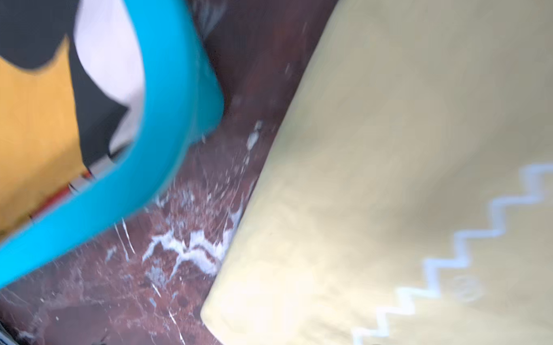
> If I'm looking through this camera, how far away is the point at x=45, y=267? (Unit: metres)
0.246 metres.
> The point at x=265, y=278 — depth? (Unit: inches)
6.8 inches.
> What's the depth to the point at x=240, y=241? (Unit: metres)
0.178 metres.
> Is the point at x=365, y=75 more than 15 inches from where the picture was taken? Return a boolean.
False
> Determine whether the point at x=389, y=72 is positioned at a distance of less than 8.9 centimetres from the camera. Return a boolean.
False
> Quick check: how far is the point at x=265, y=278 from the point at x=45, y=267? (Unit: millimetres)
244 millimetres.
